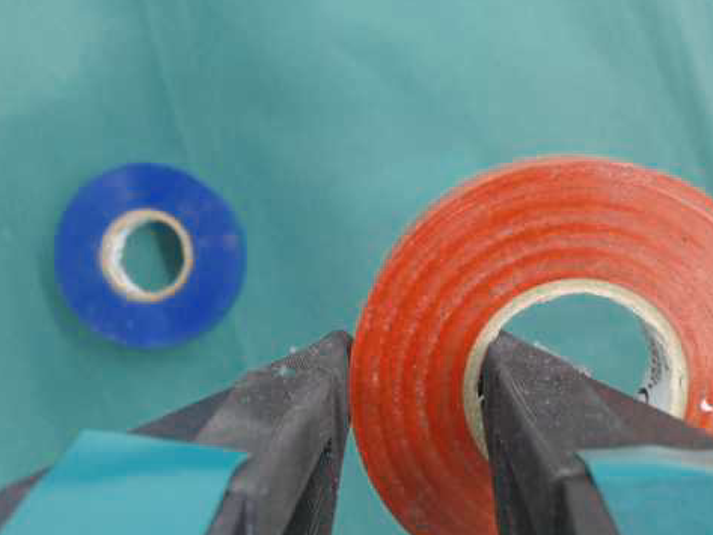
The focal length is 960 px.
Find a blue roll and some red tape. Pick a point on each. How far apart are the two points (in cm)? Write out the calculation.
Blue roll: pixel (130, 196), depth ~ 40.2 cm
Red tape: pixel (608, 225), depth ~ 14.5 cm
Offset across the image ~ 15.0 cm
Depth offset = 40.2 - 14.5 = 25.7 cm
Straight-line distance = sqrt(offset across the image**2 + depth offset**2) = sqrt(15.0**2 + 25.7**2) = 29.8 cm
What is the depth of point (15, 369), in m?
0.42
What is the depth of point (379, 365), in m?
0.15
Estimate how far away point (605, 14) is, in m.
0.42
